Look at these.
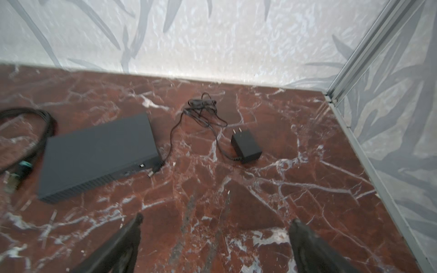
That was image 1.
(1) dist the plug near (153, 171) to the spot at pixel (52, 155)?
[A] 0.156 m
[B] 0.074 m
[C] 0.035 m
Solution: A
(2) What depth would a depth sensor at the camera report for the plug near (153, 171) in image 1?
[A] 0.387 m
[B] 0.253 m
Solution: B
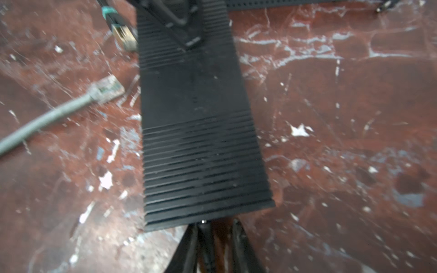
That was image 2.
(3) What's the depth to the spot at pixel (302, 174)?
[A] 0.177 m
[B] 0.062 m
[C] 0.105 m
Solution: C
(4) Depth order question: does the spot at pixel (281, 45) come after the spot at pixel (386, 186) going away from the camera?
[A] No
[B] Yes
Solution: B
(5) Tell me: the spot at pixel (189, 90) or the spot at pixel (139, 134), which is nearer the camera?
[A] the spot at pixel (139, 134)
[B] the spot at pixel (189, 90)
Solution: B
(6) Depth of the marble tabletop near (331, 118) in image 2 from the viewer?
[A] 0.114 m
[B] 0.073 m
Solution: A
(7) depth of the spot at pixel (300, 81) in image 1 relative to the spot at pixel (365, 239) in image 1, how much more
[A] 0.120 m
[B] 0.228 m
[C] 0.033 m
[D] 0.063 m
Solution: B
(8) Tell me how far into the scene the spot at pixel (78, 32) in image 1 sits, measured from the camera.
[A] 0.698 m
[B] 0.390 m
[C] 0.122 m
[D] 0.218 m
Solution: B
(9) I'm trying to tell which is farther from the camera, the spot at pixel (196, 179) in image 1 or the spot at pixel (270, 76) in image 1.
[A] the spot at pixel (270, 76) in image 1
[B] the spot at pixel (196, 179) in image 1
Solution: A
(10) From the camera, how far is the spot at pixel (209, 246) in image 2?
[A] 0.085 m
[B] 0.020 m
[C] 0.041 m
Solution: A
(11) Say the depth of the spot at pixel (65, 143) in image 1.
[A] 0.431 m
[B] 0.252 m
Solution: B
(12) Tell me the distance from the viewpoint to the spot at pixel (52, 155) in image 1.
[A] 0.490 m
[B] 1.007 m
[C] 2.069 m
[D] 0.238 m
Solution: D
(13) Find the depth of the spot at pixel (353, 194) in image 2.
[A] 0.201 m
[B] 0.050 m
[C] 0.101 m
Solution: C
